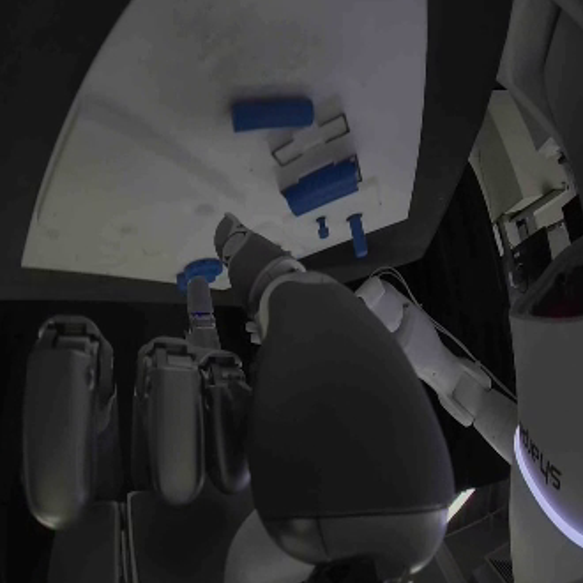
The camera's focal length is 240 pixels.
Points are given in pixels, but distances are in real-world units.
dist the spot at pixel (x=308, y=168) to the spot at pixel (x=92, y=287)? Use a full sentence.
Between the spot at pixel (x=308, y=168) and the spot at pixel (x=92, y=287), the distance is 34.7 centimetres.

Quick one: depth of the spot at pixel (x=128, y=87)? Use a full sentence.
The spot at pixel (x=128, y=87) appears at a camera distance of 9.1 centimetres.

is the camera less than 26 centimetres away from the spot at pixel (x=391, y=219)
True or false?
false

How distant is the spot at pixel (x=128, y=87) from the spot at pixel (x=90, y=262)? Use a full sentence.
The segment joining the spot at pixel (x=90, y=262) and the spot at pixel (x=128, y=87) has a length of 20.8 centimetres.

